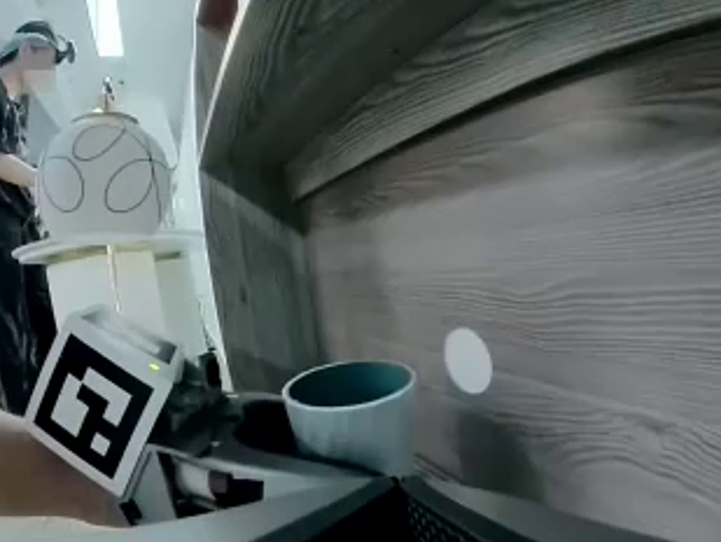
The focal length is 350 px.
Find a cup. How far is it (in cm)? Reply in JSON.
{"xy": [348, 407], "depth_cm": 17.6}
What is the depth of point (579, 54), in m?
0.131
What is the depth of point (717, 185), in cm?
10.9
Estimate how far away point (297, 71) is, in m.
0.210
